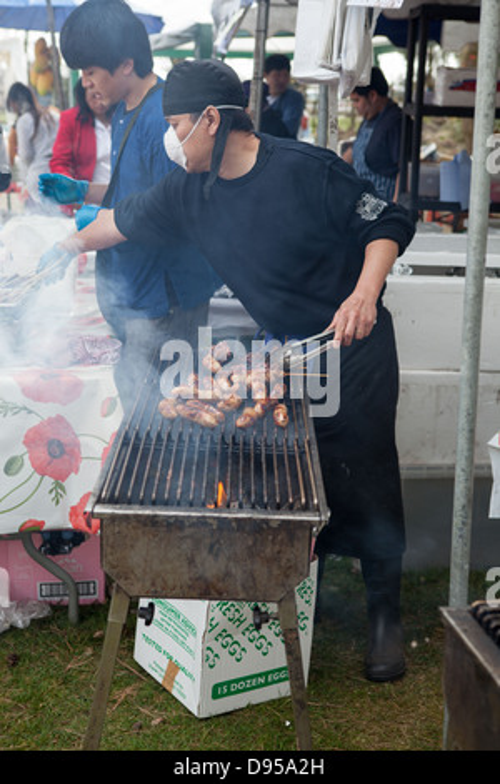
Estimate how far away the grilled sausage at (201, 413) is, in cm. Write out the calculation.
Edges: (178, 406), (220, 421)
True size ≈ 15.6 cm
Size in the image = sqrt((220 - 178)^2 + (421 - 406)^2) = 45 px
Focal length ≈ 790 px
Distance = focal length * true size / size in the image = 790 * 15.6 / 45 = 273.9 cm
